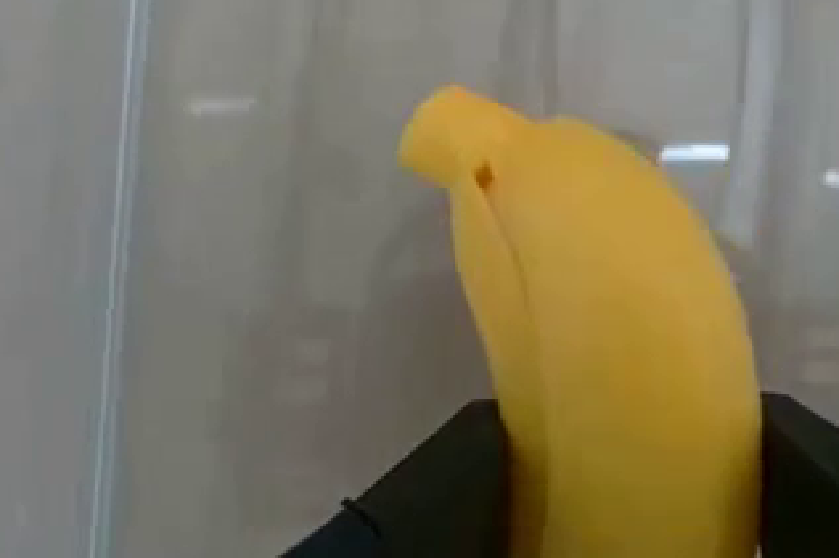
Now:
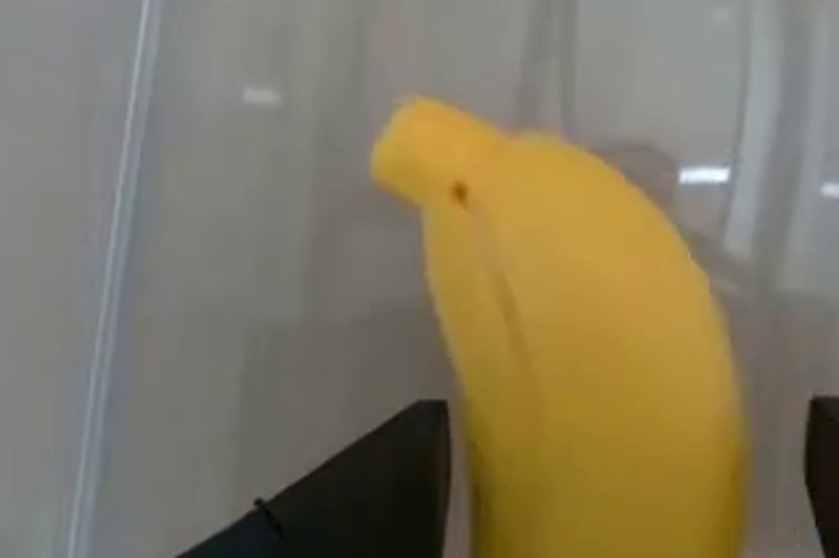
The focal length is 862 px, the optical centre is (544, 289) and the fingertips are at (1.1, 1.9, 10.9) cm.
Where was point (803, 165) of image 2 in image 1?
[801, 153]
